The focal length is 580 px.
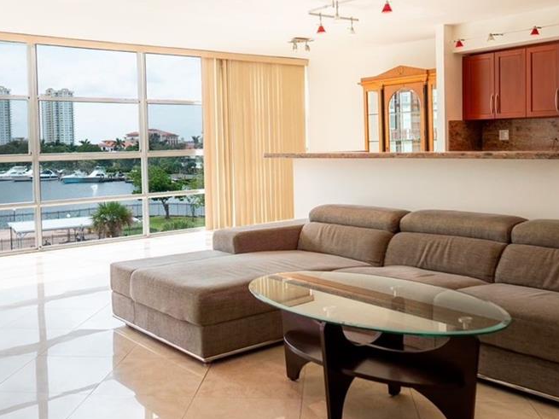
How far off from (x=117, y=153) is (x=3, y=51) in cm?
183

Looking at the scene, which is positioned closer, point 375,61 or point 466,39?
point 466,39

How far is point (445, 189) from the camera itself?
4.33 meters

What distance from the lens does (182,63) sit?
7.85 metres

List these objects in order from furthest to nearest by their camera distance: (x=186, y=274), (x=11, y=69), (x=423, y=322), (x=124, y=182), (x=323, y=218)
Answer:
(x=124, y=182)
(x=11, y=69)
(x=323, y=218)
(x=186, y=274)
(x=423, y=322)

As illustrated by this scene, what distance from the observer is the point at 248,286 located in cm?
333

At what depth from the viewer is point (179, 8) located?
5.26 m

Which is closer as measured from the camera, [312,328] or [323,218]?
[312,328]

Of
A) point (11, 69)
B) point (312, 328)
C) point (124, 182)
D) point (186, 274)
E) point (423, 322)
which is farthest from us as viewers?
point (124, 182)

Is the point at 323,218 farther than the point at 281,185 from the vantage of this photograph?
No

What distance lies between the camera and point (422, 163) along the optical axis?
14.6 feet

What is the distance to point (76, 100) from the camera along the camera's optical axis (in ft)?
22.8

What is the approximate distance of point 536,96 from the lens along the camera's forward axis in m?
6.11

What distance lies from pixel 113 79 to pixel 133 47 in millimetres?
508

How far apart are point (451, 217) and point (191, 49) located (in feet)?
15.7

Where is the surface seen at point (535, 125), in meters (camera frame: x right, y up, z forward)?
(2.74, 0.94, 6.43)

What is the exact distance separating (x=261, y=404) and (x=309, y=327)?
421mm

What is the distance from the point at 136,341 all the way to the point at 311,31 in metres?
4.36

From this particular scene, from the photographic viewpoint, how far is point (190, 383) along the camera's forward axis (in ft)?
9.94

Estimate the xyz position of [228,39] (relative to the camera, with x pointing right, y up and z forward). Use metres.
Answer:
(-0.65, 2.12, 7.01)

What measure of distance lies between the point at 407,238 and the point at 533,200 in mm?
826

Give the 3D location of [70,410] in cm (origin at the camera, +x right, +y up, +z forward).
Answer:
(-97, -91, 272)

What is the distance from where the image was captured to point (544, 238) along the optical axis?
3.48m
